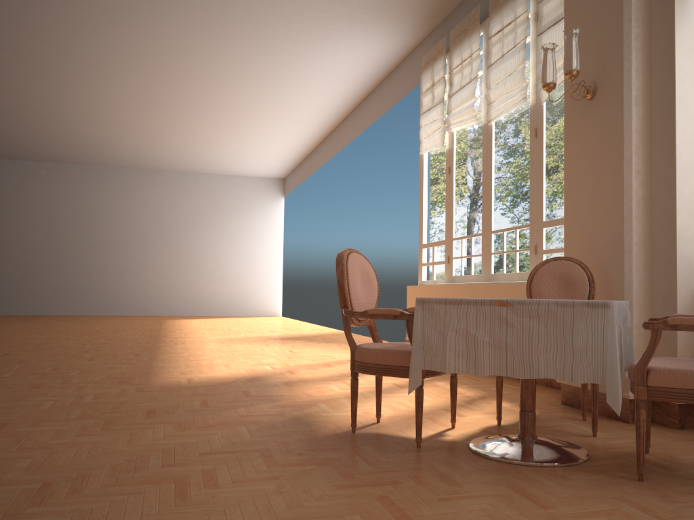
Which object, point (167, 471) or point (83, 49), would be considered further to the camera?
point (83, 49)

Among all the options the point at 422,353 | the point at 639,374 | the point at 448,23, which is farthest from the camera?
the point at 448,23

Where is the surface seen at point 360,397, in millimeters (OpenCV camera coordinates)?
(88, 867, 3988)

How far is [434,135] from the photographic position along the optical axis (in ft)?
23.0

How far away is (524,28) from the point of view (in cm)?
524

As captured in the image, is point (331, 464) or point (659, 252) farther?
point (659, 252)

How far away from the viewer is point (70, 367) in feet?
17.2

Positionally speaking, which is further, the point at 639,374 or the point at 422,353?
the point at 422,353

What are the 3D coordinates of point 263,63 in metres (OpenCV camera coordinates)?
(-1.21, -2.95, 8.72)

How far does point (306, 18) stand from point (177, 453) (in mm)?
6044

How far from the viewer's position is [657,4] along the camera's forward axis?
338 centimetres

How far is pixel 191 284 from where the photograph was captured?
16.6 m

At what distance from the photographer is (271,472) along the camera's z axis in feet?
7.53

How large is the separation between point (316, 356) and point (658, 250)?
156 inches

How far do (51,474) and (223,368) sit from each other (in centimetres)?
316

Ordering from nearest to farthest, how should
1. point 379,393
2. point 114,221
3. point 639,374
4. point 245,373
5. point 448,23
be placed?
point 639,374 → point 379,393 → point 245,373 → point 448,23 → point 114,221

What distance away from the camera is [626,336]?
2.61 metres

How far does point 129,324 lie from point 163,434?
32.0ft

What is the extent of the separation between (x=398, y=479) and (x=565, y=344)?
807 millimetres

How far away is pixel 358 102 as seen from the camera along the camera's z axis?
10.4 metres

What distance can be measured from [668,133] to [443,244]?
142 inches

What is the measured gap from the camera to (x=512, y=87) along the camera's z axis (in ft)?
17.6

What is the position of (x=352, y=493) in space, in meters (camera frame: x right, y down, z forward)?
(0.02, 0.78, 2.07)
